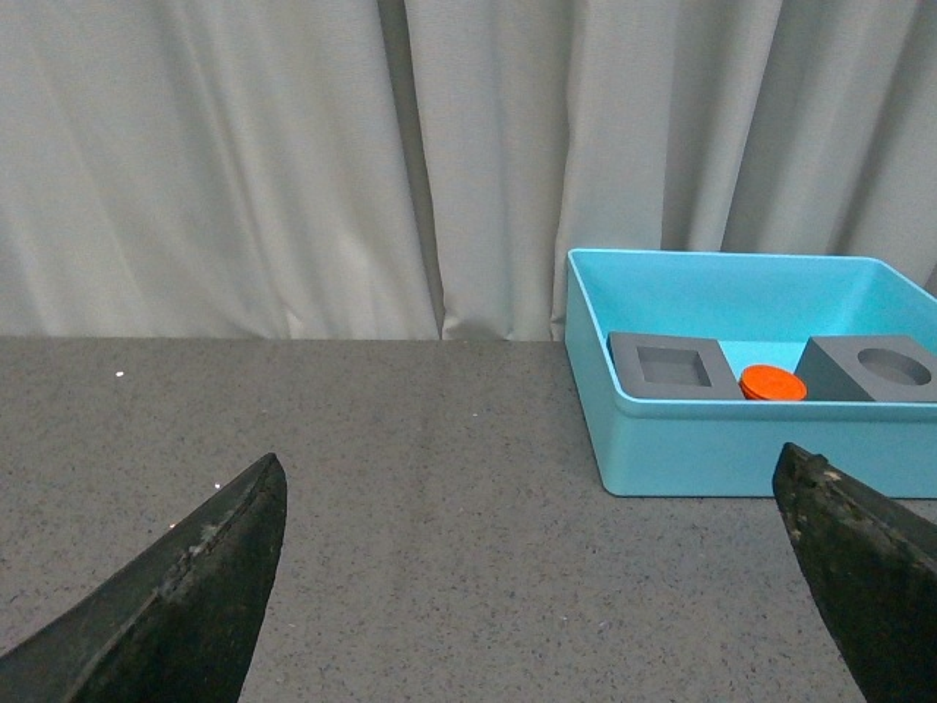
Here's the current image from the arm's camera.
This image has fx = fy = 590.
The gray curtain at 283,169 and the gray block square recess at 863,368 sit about 515 mm from each other.
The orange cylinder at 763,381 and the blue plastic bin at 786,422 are 79 mm apart.
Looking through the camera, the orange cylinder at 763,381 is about 466 mm away.
